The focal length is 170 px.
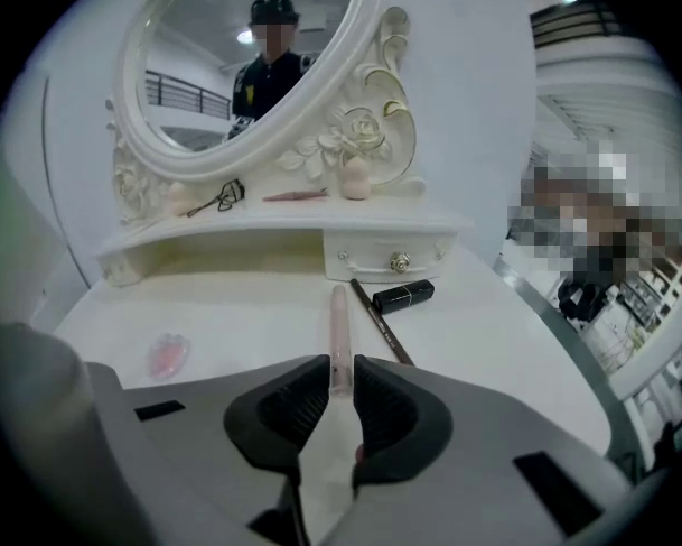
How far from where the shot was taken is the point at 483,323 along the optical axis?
158mm

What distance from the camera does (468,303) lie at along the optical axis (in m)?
0.18

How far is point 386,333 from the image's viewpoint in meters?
0.15

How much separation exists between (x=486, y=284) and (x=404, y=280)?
0.14 m

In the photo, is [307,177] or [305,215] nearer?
[305,215]

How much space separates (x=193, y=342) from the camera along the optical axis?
139 mm

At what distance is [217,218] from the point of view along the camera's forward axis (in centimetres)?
18.1

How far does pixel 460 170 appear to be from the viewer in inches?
10.21

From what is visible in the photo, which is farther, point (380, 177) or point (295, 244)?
point (295, 244)

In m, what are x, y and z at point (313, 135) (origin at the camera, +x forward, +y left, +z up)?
(0.209, 0.042, 0.205)

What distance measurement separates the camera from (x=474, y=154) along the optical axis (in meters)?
0.24

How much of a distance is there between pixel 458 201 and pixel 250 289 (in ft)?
1.34

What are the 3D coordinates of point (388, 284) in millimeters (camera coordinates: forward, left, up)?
(213, -61, -15)

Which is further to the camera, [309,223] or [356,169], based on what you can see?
[356,169]

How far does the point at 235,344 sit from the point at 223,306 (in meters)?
0.07

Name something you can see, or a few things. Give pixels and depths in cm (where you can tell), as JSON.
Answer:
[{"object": "pink tube", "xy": [338, 321], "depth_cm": 15.3}, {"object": "black lipstick", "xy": [403, 296], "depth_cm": 17.2}, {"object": "thin brown pencil", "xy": [381, 321], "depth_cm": 16.4}, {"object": "pink compact", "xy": [168, 354]}]

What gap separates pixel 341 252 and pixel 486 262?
0.46 m

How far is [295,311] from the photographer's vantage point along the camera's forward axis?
0.597ft
